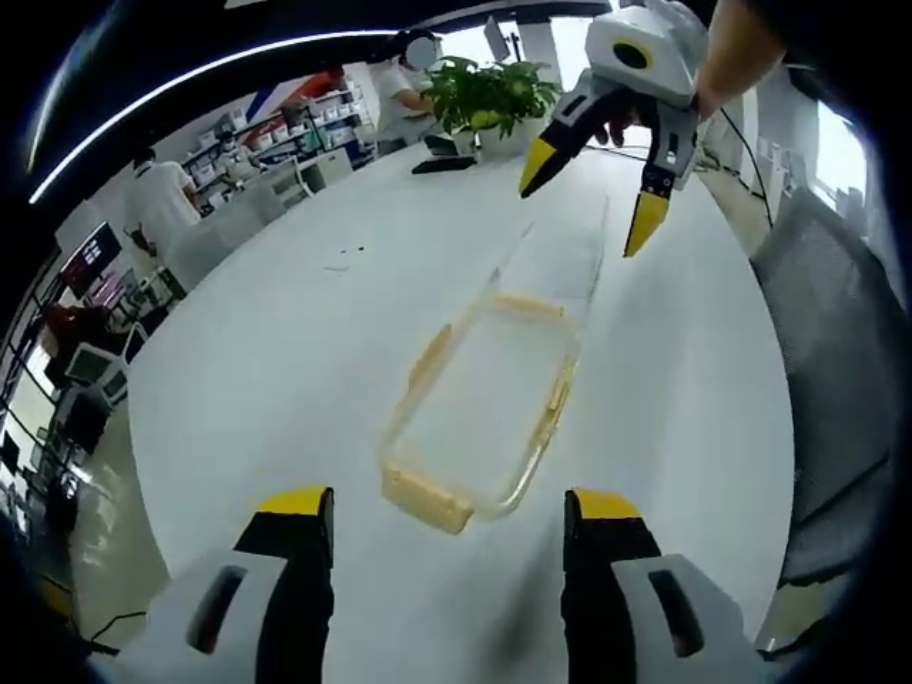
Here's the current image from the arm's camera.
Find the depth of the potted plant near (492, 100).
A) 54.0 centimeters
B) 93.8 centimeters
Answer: A
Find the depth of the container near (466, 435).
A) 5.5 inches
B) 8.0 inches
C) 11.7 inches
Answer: B
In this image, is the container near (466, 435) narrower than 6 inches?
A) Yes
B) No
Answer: A
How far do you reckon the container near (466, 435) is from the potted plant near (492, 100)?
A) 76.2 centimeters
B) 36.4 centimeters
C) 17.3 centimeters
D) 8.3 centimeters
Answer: A
